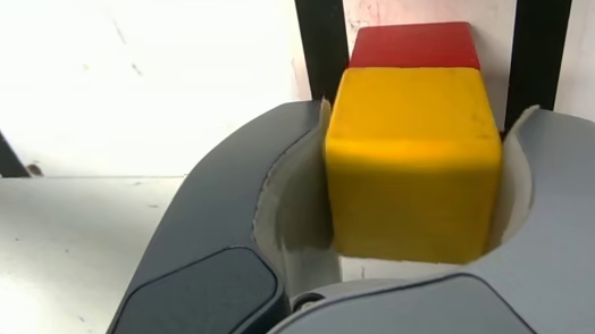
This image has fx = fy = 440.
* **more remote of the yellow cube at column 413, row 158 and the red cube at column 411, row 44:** The red cube.
